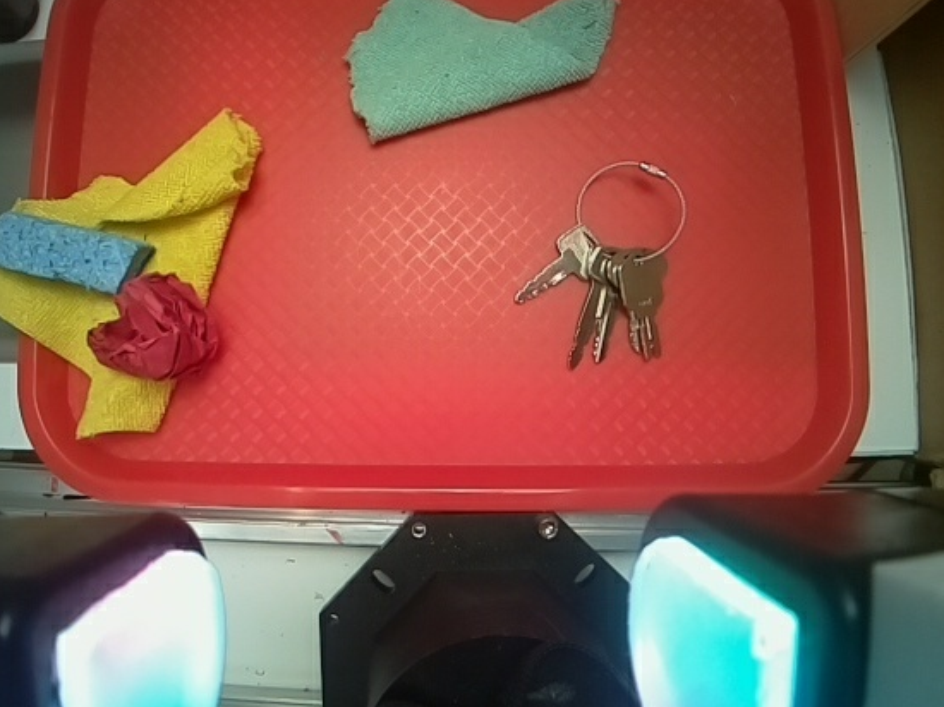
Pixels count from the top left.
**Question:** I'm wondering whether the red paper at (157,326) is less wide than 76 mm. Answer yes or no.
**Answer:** yes

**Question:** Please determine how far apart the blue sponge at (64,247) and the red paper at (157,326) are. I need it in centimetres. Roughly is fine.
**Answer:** 7 cm

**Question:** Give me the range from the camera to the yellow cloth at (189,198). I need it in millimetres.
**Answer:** 260 mm

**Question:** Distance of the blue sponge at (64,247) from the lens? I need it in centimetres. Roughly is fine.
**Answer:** 25 cm

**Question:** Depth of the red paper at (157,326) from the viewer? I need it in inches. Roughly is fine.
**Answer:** 9 in

